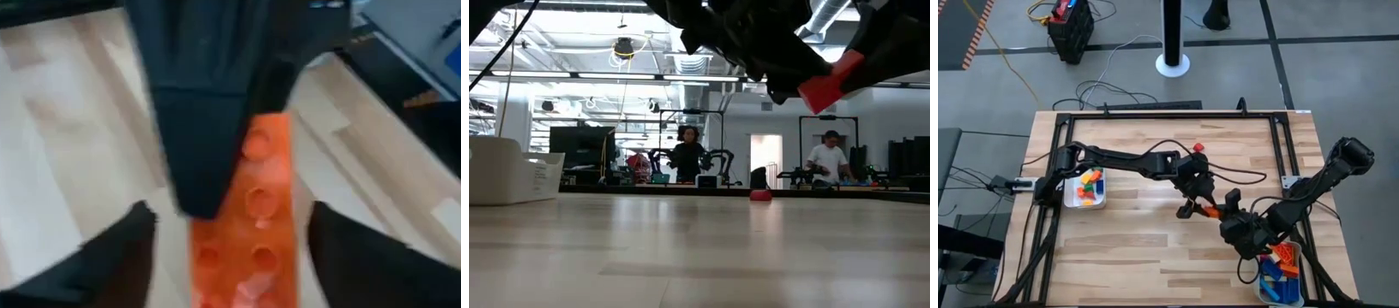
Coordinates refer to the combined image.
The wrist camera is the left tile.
Seen from the camera, the orange studded block at [251, 246] lies at a depth of 9.5cm.
